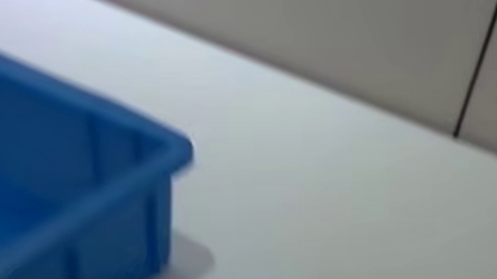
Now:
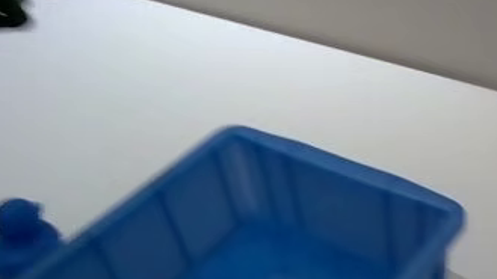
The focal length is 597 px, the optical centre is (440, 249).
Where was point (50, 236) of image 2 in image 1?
out of view
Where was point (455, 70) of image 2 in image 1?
[233, 41]
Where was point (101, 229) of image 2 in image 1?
out of view
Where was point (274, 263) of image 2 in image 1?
out of view
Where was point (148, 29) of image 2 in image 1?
out of view
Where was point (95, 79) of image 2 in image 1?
out of view
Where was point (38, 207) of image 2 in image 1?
out of view
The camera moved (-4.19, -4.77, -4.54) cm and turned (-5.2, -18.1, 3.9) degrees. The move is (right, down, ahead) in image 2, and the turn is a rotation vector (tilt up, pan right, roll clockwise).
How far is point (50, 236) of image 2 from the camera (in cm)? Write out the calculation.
Match in image 1: out of view, so can't triangulate
Estimated depth ≈ 39.5 cm
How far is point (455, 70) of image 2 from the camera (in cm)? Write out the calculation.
Match in image 1: (233, 41)
Lens distortion: small
With the camera's turn undone = (233, 41) rotated by (5.2, 18.1, -3.9) degrees = (411, 1)
Shift in y = 1 - 70 = -69 px
Pixels from centre = 1 - 249 = -248 px
Depth = (focal length × move down - pixels from centre × move ahead) / shift = (597 × (-4.77) - (-248) × (-4.54)) / (-69) = (-2847.69 - 1125.92) / (-69) = -3973.61 / (-69) = 57.6 cm
